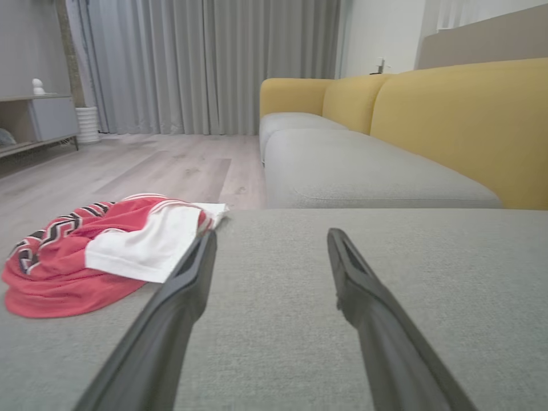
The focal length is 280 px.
The camera sees point x=281, y=48 at a depth of 346.2 cm.
The camera sees point x=451, y=212 at a depth of 47.0 cm.
The camera sees point x=310, y=115 at a depth of 257.6 cm.
The camera sees point x=180, y=273 at a depth of 8.2 cm.
The camera sees point x=222, y=123 at a depth of 372.1 cm.
The camera sees point x=244, y=240 at a depth of 36.0 cm.
From the viewpoint of this photo, point x=7, y=354 is 20.5 cm away.
In the real scene, point x=281, y=48 and point x=222, y=123 are separated by 116.3 cm, point to point.
